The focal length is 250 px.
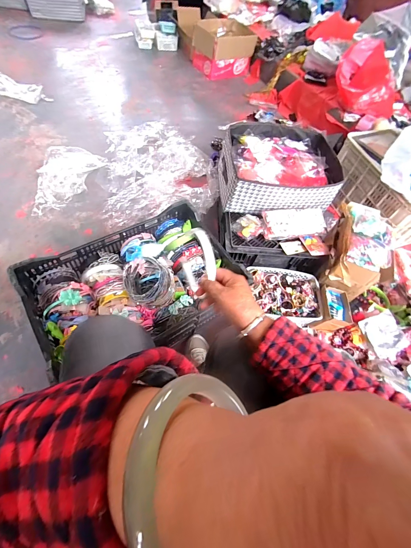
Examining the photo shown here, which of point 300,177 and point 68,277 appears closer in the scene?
point 68,277

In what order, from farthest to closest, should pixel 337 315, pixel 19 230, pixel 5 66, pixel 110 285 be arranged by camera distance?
pixel 5 66 → pixel 19 230 → pixel 337 315 → pixel 110 285

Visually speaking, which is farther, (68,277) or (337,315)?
(337,315)

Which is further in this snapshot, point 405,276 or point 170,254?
point 405,276

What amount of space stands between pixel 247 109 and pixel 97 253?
1618 mm

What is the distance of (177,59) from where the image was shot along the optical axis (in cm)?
215.0

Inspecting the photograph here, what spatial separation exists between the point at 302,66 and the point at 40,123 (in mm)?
1855

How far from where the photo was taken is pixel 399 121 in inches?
63.54

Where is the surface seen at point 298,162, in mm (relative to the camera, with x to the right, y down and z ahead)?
(341, -408, 927)

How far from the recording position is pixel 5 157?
50.25 inches

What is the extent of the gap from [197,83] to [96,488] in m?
2.494

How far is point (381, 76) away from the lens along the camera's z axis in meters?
1.437

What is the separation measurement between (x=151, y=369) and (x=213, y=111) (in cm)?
210.4

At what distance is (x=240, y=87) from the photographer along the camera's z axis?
1999mm

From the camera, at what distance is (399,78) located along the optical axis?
1.771 meters

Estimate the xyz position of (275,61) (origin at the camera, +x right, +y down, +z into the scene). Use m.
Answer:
(0.549, -1.674, 1.996)

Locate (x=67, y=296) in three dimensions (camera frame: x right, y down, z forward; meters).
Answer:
(-0.406, 0.065, 0.747)

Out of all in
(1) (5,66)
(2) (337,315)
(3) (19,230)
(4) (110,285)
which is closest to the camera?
(4) (110,285)

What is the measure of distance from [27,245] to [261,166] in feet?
3.199

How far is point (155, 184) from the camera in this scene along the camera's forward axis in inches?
46.60

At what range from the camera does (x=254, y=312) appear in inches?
14.80

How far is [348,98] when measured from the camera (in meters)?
1.443

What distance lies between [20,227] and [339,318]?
1.326 meters
